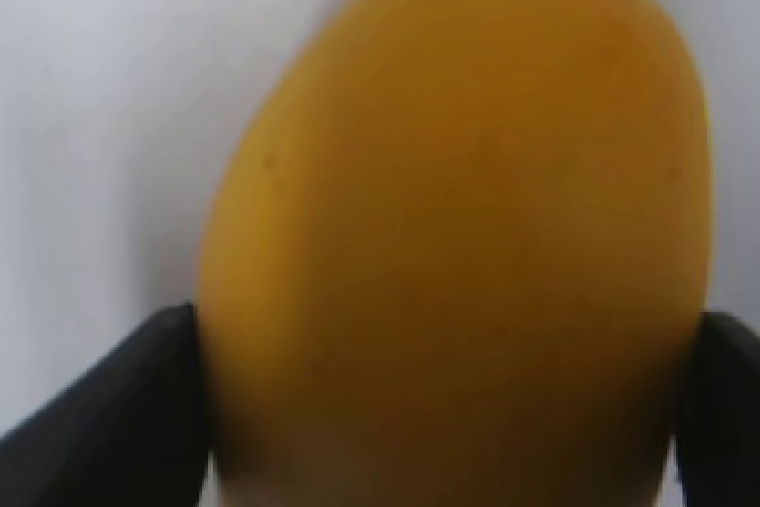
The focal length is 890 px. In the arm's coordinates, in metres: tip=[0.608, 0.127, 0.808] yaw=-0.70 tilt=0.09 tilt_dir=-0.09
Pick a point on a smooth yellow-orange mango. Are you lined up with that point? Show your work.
Smooth yellow-orange mango: at (451, 272)
Going straight down, the gripper lands at: (441, 404)
Error right in the image ≈ 0.000 m
Error up in the image ≈ 0.026 m
Image right, in the arm's axes = (cos(yaw), sin(yaw)) = (cos(-0.70), sin(-0.70)) = (0.765, -0.644)
Image up, in the arm's axes = (-sin(yaw), cos(yaw)) = (0.644, 0.765)
Move = error right × image right + error up × image up = 0.000 × (0.765, -0.644) + 0.026 × (0.644, 0.765) = (0.017, 0.020) m
Target = tip + move = (0.608, 0.127) + (0.017, 0.020) = (0.625, 0.147) m
Length of the move = √(0.017² + 0.020²) = 0.026 m
Lined up (within 0.02 m)? 0.026 ≥ 0.02, so no
